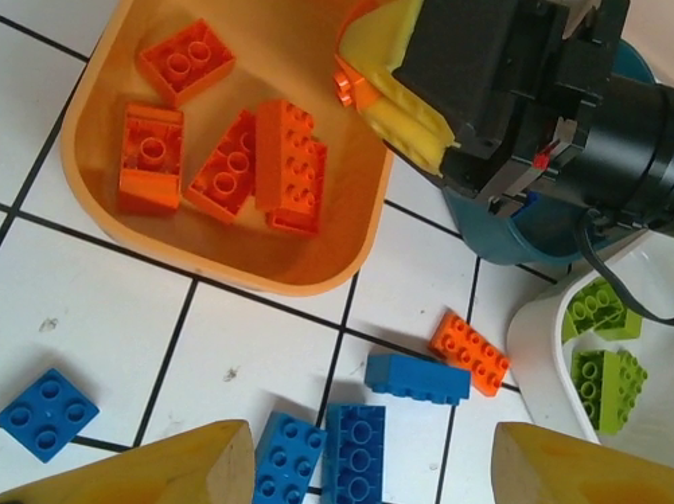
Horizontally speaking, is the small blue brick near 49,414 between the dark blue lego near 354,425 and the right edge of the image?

no

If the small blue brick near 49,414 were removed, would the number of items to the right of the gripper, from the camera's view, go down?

no

